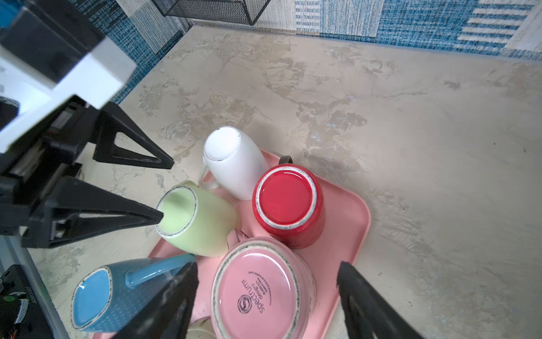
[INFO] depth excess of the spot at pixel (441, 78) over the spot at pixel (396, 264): 3.7 inches
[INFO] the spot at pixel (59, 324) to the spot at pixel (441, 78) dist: 29.5 inches
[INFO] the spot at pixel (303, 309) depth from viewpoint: 5.6 inches
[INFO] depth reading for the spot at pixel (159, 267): 9.0 inches
